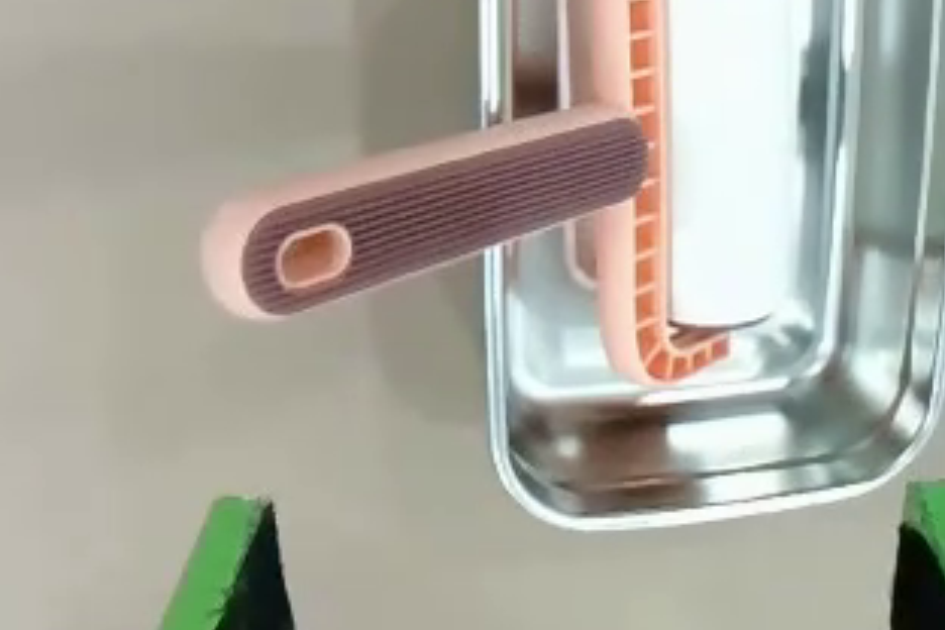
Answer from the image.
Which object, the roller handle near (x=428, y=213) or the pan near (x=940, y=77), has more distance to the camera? the pan
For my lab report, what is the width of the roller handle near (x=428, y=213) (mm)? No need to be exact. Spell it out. twenty-four millimetres
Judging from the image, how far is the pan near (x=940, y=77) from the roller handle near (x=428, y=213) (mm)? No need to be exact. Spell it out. one hundred forty-seven millimetres
